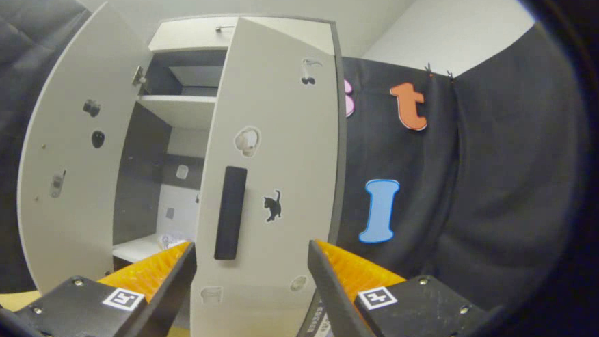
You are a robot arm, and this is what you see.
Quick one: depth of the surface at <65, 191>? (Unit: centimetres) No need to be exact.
Around 21 centimetres
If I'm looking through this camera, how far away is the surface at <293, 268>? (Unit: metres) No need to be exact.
Around 0.38 metres
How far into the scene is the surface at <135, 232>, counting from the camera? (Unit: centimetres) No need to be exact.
Around 49 centimetres
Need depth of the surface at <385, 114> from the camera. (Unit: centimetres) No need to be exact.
Around 98 centimetres
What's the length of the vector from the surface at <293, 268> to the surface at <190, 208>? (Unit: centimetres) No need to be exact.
Around 48 centimetres
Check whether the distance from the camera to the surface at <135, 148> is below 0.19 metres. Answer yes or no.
No
